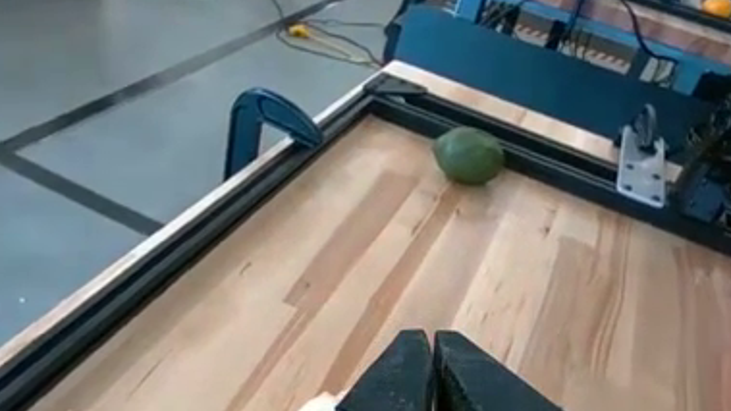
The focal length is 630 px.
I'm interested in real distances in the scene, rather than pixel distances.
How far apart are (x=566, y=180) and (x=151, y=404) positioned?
48.0 cm

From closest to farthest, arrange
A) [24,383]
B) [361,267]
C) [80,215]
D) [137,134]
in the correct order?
[24,383], [361,267], [80,215], [137,134]

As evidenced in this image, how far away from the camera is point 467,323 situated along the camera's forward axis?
1.517 ft

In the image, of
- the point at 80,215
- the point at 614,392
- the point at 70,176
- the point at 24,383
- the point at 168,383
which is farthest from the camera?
the point at 70,176

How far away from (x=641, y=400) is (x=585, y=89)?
1.203 m

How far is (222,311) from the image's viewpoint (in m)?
0.421

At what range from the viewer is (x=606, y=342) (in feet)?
1.562

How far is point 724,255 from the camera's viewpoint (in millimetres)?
625

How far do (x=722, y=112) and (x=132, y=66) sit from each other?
2.522 metres

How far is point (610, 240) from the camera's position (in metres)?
0.604

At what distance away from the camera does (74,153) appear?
2.074m

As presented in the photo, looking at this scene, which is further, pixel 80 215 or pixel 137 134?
pixel 137 134

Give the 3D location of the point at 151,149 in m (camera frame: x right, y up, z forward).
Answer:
(-0.733, 0.188, 2.177)

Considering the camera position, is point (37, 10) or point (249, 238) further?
point (37, 10)

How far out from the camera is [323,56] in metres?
3.199

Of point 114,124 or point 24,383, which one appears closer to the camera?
point 24,383

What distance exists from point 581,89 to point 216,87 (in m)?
1.642

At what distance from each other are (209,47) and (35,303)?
5.883 feet

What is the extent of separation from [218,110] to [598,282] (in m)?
2.154

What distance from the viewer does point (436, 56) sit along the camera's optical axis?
1.690 m

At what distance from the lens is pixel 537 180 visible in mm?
670

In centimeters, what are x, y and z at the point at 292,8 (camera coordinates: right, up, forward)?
(-41.7, 111.9, 368.1)

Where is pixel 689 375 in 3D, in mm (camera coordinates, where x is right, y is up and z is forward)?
(249, -130, 463)
